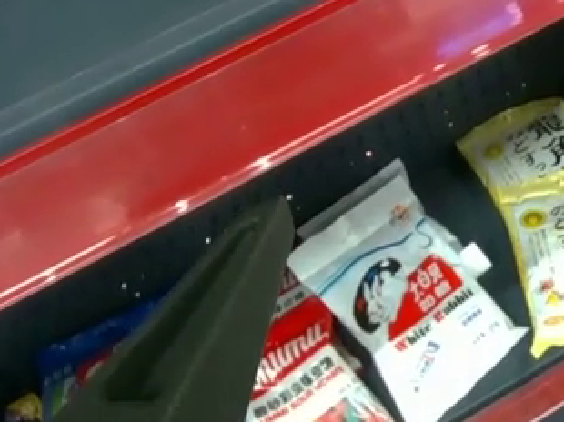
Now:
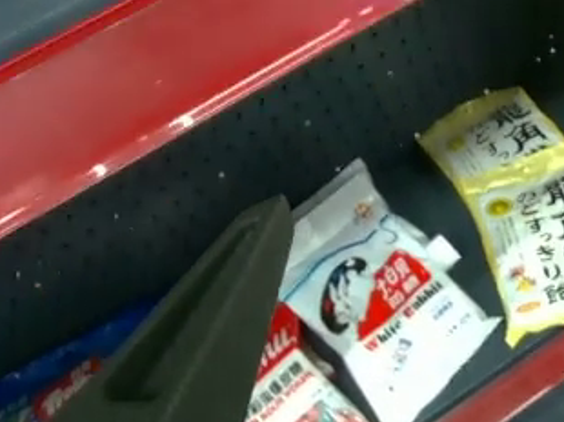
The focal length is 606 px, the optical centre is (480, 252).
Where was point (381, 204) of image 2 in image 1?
[417, 207]
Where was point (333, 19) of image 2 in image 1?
[408, 74]
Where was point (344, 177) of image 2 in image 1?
[383, 177]
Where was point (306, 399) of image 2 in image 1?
[335, 393]
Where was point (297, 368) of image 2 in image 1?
[328, 362]
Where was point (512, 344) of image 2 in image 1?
[536, 355]
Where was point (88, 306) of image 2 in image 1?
[132, 285]
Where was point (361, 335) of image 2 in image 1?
[391, 335]
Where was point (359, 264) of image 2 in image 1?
[393, 265]
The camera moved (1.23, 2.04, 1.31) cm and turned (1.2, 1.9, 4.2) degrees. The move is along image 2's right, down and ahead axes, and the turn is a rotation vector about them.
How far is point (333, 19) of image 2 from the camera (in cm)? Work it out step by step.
Match in image 1: (408, 74)
Lens distortion: small
Corrected for the turn = (408, 74) rotated by (-1.2, -1.9, -4.2) degrees = (376, 93)
Disparity in y = 93 − 19 = 74 px
Pixels from centre = 93 − 252 = -159 px
Depth = (focal length × move down − pixels from centre × move ahead) ÷ disparity = (606 × 2.04 − (-159) × 1.31) ÷ 74 = (1236.24 − (-208.29)) ÷ 74 = 1444.53 ÷ 74 = 19.5 cm
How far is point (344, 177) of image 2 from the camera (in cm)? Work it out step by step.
Match in image 1: (383, 177)
Lens distortion: small
Corrected for the turn = (383, 177) rotated by (-1.2, -1.9, -4.2) degrees = (358, 197)
Disparity in y = 197 − 177 = 20 px
Pixels from centre = 197 − 252 = -55 px
Depth = (focal length × move down − pixels from centre × move ahead) ÷ disparity = (606 × 2.04 − (-55) × 1.31) ÷ 20 = (1236.24 − (-72.05)) ÷ 20 = 1308.29 ÷ 20 = 65.4 cm
